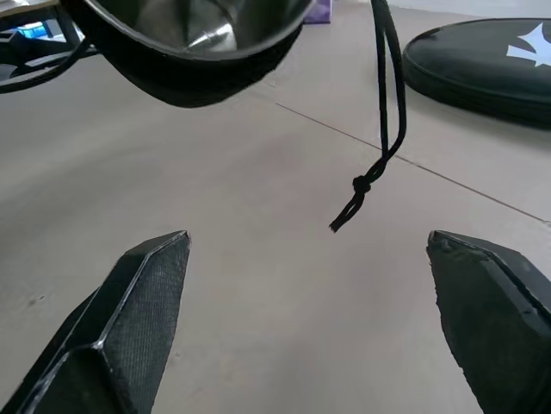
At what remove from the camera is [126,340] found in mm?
62

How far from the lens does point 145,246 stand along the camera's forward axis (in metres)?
0.082

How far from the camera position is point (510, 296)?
0.064 meters

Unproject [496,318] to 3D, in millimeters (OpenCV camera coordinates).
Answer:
(45, 23, 67)

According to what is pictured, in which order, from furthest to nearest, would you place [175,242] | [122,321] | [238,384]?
[238,384], [175,242], [122,321]

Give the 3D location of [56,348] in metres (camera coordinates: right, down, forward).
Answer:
(-0.036, 0.024, 0.056)

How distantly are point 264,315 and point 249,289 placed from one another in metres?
0.017

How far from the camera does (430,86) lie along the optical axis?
0.300 meters

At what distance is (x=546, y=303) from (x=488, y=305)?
0.033 feet

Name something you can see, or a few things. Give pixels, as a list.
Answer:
- thin cord (383,130)

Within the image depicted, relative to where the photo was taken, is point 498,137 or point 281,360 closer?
point 281,360

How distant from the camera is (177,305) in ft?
0.294

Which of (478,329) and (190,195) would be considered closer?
(478,329)

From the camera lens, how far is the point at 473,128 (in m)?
0.263

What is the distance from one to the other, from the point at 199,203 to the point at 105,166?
0.098m

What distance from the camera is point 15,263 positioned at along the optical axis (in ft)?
0.632

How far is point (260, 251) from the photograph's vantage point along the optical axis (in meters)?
0.184

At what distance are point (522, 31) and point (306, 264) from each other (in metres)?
0.346
